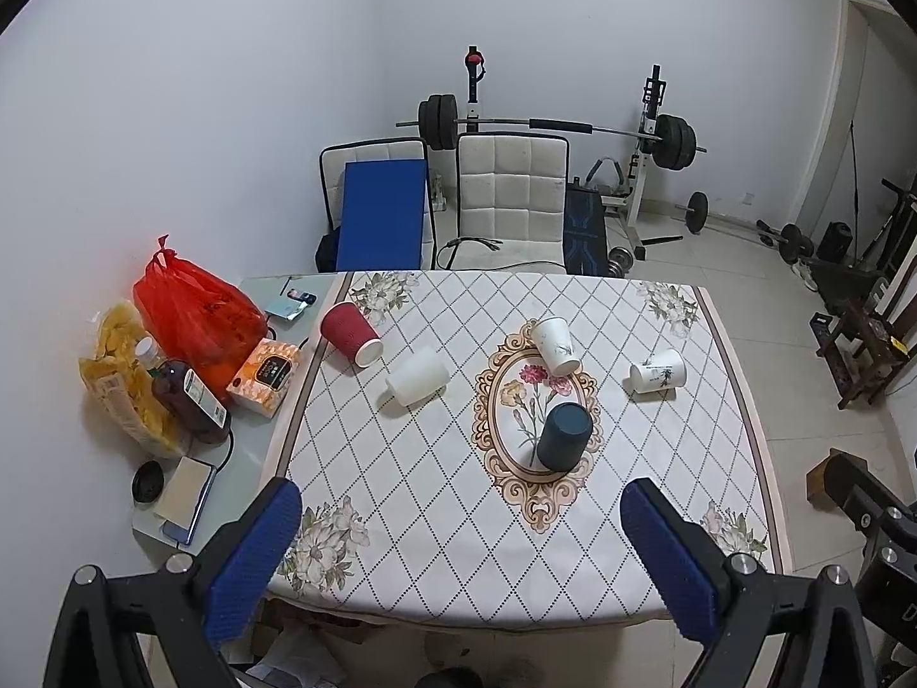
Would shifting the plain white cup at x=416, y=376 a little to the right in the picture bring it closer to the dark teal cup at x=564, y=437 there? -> yes
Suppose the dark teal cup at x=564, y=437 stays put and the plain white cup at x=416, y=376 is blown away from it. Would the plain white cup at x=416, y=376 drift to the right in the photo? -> no
